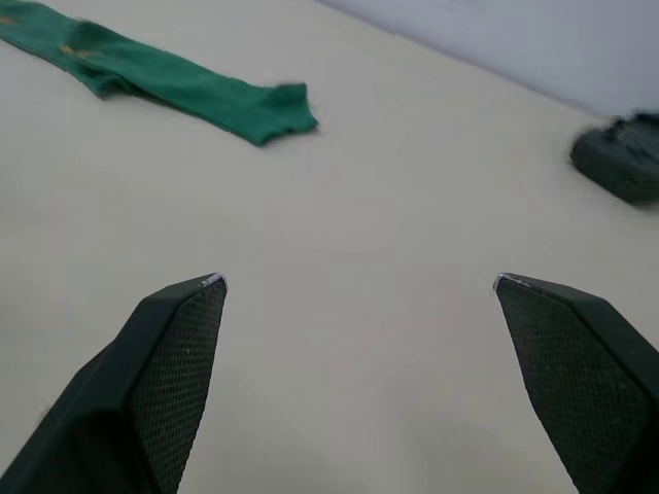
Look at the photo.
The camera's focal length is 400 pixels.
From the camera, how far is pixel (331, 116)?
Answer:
16.4 inches
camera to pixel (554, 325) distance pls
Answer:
3.1 inches
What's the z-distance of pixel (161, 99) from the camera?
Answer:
14.6 inches
